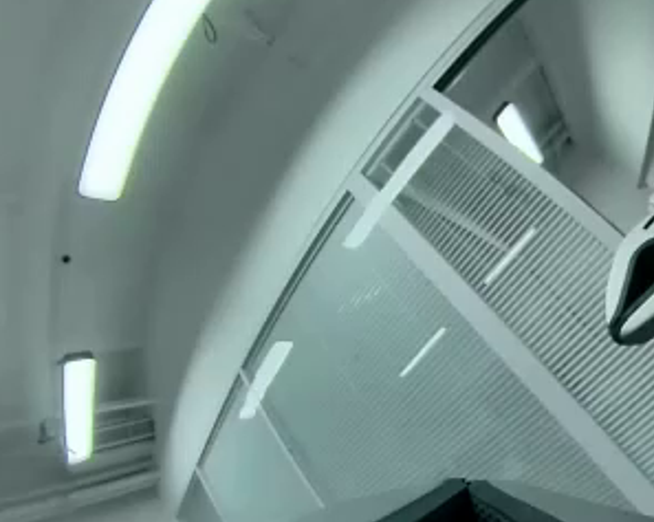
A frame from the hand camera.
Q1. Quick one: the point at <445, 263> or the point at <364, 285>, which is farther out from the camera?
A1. The point at <364, 285>

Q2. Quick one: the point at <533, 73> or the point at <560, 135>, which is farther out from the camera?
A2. The point at <560, 135>

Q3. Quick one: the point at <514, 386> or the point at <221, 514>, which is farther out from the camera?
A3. The point at <221, 514>

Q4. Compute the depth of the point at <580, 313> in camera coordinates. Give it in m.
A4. 0.78 m

